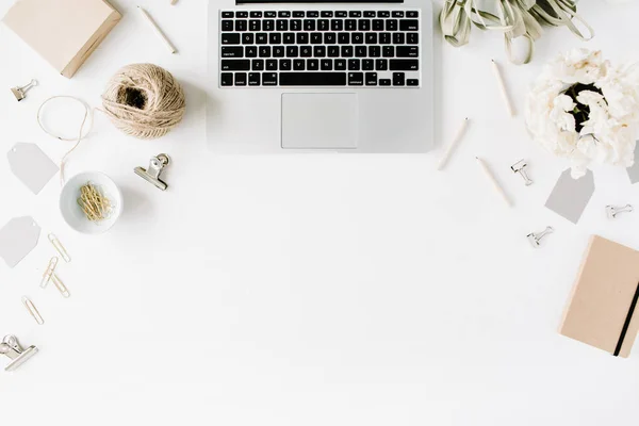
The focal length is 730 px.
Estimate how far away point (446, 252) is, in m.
1.025
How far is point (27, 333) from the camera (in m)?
1.028
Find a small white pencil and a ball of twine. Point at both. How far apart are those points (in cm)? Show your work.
Small white pencil: at (503, 88), depth ≈ 102.4 cm
Ball of twine: at (144, 101), depth ≈ 98.5 cm
Offset across the image ≈ 49.4 cm
Depth offset = 102.4 − 98.5 = 3.9 cm
Total distance = √(offset across the image² + depth offset²) = √(49.4² + 3.9²) = 49.6 cm
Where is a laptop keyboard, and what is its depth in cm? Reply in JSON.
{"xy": [320, 48], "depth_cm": 100.7}
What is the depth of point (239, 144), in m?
1.012
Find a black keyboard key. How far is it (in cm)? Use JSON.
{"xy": [312, 79], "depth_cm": 100.6}
